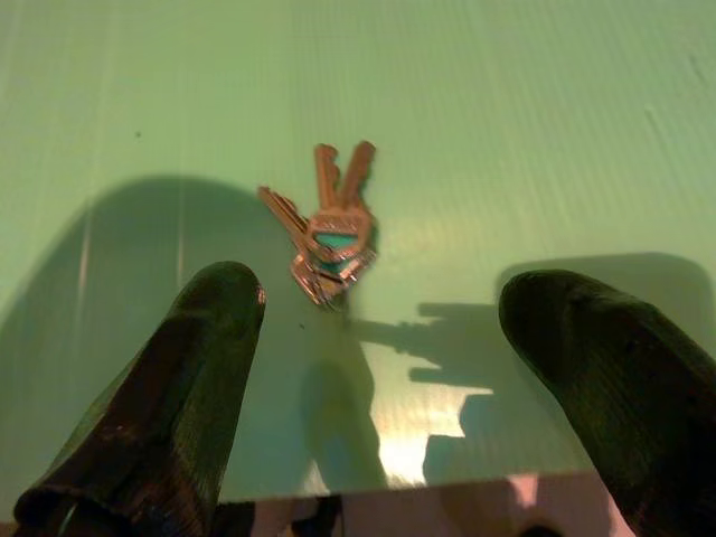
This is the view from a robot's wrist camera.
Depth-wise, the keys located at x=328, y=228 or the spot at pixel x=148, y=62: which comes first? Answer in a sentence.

For the keys located at x=328, y=228 versus the spot at pixel x=148, y=62, closer to the camera is the keys located at x=328, y=228.

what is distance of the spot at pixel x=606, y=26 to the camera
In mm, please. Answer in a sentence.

Along the camera's viewing axis, the spot at pixel x=606, y=26 is 145 mm out.

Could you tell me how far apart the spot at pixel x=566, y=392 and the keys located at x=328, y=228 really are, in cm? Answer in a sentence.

distance from the spot at pixel x=566, y=392 to the keys located at x=328, y=228 is roughly 7.9 cm

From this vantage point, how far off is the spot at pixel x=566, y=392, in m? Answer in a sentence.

The estimated depth of the spot at pixel x=566, y=392 from the camera is 0.090 m.

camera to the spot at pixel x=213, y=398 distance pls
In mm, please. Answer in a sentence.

Along the camera's viewing axis, the spot at pixel x=213, y=398 is 70 mm out.

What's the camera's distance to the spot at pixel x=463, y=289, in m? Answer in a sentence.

The spot at pixel x=463, y=289 appears at a camera distance of 0.124 m.

